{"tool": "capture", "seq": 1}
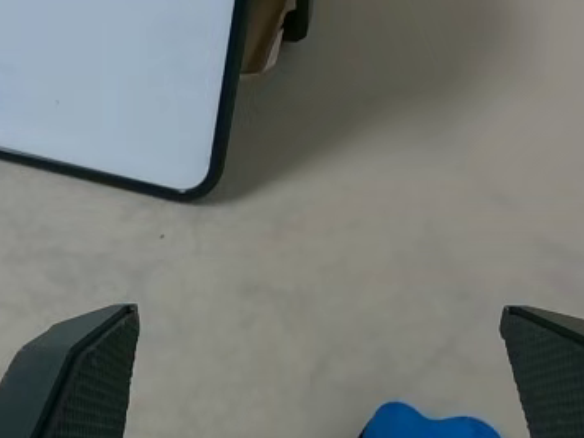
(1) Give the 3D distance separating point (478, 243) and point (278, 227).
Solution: 70 millimeters
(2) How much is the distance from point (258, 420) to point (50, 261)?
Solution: 80 millimeters
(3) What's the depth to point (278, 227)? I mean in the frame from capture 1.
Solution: 218 millimeters
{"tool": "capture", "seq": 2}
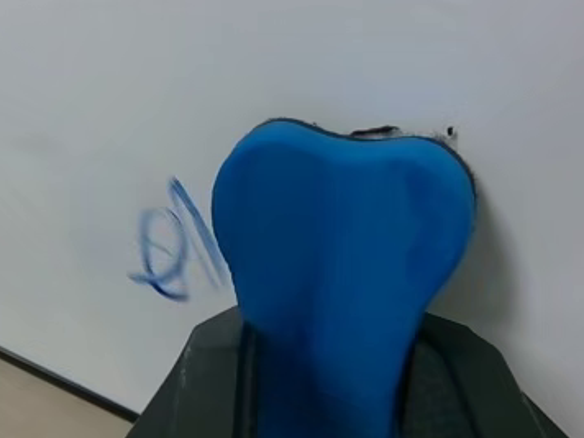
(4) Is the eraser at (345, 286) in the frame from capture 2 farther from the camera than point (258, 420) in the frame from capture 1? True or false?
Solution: False
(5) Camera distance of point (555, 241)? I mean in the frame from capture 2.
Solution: 89 millimeters
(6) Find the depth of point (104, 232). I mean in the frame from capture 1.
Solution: 204 millimeters
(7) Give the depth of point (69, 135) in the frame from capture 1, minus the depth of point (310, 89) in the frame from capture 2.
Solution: 115 millimeters
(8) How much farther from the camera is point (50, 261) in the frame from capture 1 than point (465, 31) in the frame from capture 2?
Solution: 113 millimeters
